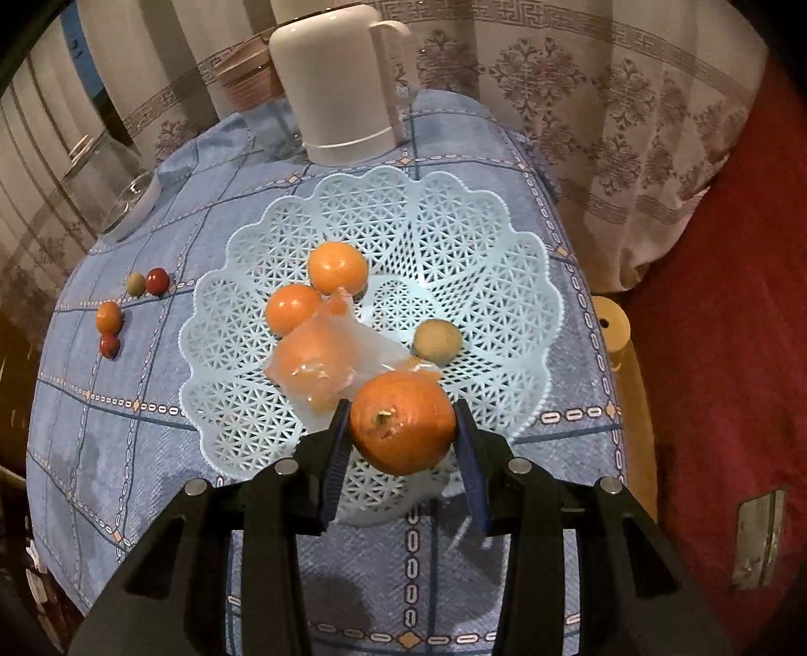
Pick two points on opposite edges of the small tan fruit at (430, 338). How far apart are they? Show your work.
Actual size ≈ 2.8 cm
Endpoints: (414, 332), (460, 351)
Size in pixels = √((460 − 414)² + (351 − 332)²) = 50 px
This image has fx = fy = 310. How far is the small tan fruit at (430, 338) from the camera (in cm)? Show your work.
Distance = focal length × actual size ÷ size in pixels = 310 × 2.8 ÷ 50 = 17.4 cm
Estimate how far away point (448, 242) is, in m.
0.203
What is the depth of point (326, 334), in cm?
14.5
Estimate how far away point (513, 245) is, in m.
0.166
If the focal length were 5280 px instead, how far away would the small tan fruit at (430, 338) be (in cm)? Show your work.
Distance = focal length × actual size ÷ size in pixels = 5280 × 2.8 ÷ 50 = 295.7 cm
